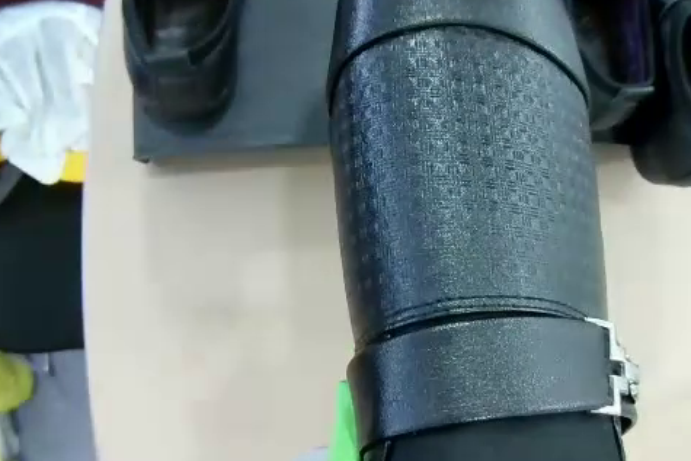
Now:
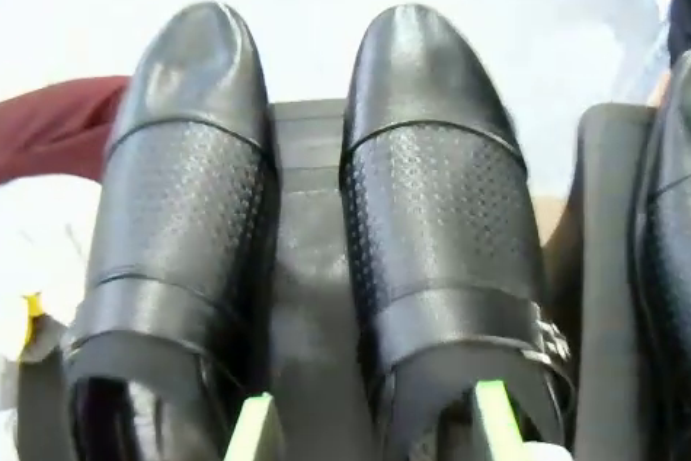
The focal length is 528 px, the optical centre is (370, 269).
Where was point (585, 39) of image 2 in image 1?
out of view
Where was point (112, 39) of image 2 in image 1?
out of view
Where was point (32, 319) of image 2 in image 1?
out of view
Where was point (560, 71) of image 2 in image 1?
out of view
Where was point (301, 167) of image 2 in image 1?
out of view
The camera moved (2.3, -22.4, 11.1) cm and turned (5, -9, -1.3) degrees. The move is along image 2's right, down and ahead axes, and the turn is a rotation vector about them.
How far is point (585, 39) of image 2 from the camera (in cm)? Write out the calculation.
In image 1: out of view, so can't triangulate
Estimated depth ≈ 135.6 cm
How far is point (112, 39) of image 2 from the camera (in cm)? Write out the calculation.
In image 1: out of view, so can't triangulate
Estimated depth ≈ 150.2 cm
